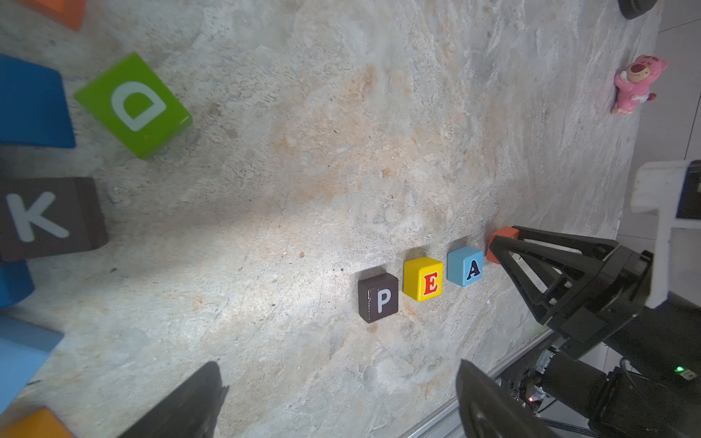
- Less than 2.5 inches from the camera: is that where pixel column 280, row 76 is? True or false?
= false
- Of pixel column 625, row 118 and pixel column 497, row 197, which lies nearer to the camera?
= pixel column 497, row 197
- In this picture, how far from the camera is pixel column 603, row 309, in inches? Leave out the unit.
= 7.2
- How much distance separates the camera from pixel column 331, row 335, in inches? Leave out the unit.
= 7.6
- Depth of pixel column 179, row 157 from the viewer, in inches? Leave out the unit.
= 4.9
